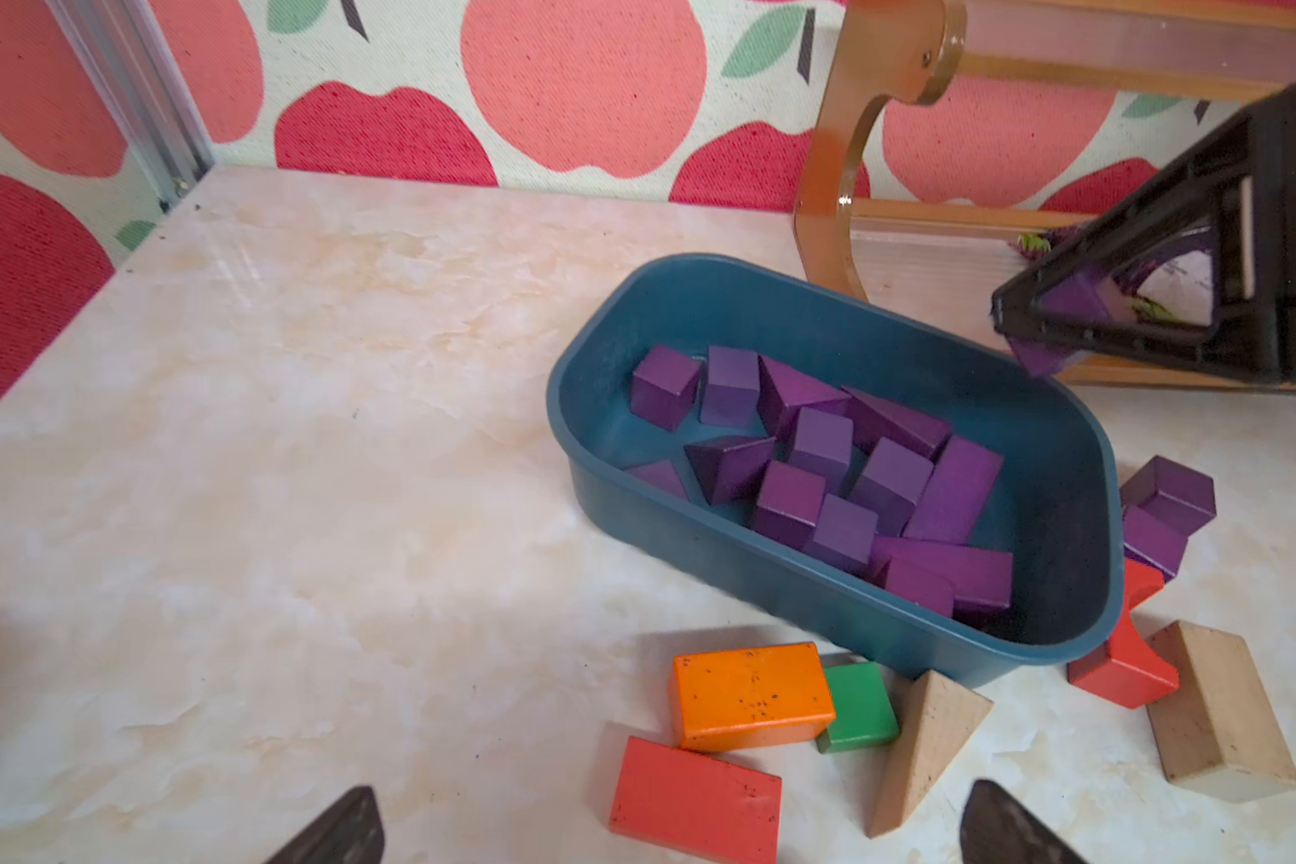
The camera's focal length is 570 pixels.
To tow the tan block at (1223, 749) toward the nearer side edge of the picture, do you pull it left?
no
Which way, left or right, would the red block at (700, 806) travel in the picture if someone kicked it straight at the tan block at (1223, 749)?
right
